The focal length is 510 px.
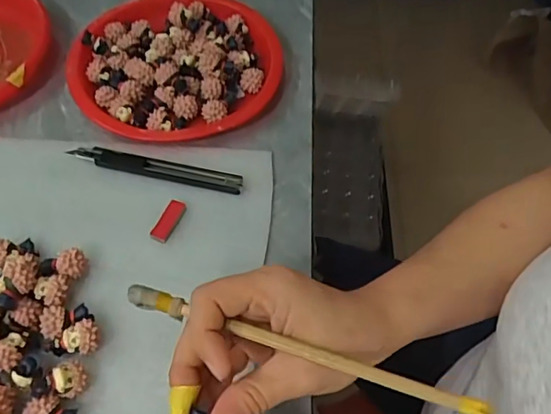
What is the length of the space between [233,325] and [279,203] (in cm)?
15.4

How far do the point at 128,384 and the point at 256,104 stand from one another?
9.04 inches

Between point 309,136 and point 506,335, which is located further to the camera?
point 309,136

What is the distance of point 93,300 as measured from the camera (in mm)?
340

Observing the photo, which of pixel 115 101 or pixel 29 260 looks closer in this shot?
pixel 29 260

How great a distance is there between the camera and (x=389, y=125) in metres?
1.56

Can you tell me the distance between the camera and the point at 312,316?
25.1cm

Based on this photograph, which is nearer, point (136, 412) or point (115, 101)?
point (136, 412)

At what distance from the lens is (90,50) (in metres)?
0.45

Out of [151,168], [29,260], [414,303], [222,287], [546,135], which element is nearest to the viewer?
[222,287]

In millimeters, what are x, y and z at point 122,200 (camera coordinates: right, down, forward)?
(-116, -5, 381)

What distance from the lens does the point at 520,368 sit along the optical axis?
249mm

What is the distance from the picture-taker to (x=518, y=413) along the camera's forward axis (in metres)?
0.24

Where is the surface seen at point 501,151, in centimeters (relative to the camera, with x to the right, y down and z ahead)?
(68.0, -16.8, 152.6)

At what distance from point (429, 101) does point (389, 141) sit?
0.17 meters

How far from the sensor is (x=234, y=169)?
394mm

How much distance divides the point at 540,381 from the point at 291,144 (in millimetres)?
250

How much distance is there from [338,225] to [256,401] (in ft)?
2.70

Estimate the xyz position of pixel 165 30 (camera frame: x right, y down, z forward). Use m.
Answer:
(-0.101, -0.162, 0.465)

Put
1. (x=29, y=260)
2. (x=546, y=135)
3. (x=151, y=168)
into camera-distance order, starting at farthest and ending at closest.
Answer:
(x=546, y=135) → (x=151, y=168) → (x=29, y=260)

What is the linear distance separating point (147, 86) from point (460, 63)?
1.32 metres

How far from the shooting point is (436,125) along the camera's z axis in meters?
1.55

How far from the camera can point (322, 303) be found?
25.6 centimetres
